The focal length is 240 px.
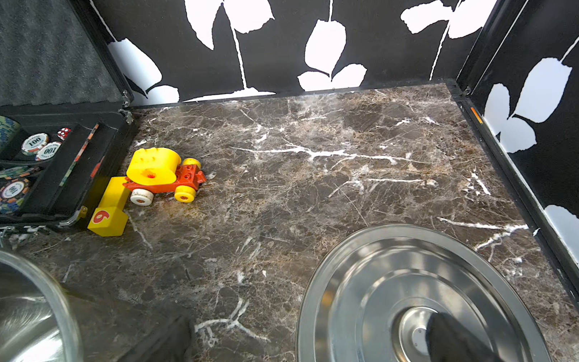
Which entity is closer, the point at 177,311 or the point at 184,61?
the point at 177,311

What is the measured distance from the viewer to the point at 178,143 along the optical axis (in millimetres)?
445

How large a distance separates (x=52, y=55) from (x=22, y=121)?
0.461ft

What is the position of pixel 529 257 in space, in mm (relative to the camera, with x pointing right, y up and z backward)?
(307, -91, -286)

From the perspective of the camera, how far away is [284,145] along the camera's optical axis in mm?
422

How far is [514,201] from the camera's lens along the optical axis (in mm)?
328

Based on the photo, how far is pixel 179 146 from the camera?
1.450 ft

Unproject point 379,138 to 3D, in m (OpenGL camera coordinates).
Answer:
(0.158, 0.069, -0.413)

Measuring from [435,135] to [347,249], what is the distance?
253 millimetres

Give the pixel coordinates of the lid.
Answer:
(376,281)

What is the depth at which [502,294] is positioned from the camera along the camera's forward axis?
0.867 ft

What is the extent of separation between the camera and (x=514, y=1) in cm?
37.6

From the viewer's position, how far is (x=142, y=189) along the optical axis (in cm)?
36.8

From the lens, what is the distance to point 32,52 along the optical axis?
402 millimetres

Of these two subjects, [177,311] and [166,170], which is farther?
[166,170]

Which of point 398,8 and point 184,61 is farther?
point 184,61

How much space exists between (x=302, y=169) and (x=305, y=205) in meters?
0.063

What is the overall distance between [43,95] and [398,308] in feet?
2.098
